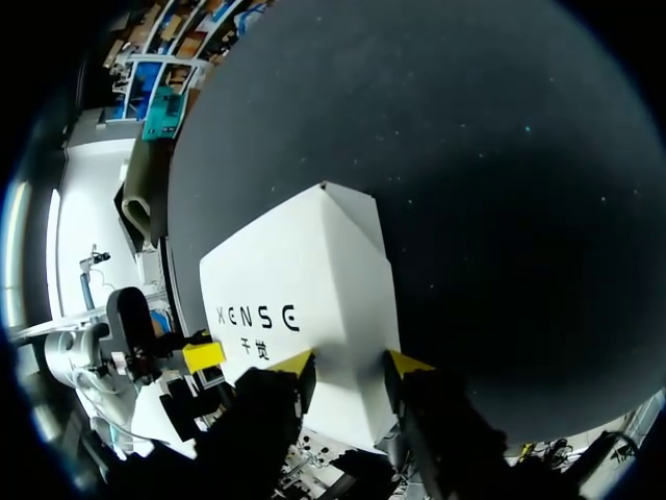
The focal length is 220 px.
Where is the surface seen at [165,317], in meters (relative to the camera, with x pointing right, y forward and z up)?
(-1.216, 1.063, -0.344)

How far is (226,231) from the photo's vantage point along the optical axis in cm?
23.9

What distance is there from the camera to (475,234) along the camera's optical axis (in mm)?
92

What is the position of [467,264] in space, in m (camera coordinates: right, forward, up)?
(0.059, 0.096, 0.001)

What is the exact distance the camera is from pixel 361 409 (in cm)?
9.8

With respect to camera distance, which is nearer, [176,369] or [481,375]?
[481,375]

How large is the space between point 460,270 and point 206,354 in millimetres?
219

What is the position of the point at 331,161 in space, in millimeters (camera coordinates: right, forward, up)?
(-10, 135, 70)

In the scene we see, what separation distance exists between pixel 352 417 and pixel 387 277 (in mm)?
83

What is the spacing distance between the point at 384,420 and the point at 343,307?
7.5 cm

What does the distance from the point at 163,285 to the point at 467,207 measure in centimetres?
149.3

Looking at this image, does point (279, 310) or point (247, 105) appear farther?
point (247, 105)

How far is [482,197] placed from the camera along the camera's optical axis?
0.283ft

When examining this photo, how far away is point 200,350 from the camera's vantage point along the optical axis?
16.2 cm

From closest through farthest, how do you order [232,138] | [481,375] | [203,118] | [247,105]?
[481,375] → [247,105] → [232,138] → [203,118]

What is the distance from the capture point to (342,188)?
3.93 inches

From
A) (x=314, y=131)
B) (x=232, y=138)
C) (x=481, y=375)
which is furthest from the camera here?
(x=232, y=138)

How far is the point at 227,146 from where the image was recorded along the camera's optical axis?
0.226 m

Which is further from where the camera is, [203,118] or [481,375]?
[203,118]

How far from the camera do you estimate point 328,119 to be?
131 millimetres

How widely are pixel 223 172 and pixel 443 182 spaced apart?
0.872ft

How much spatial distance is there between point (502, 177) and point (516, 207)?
0.052 ft

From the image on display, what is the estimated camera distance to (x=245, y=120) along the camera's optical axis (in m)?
0.196
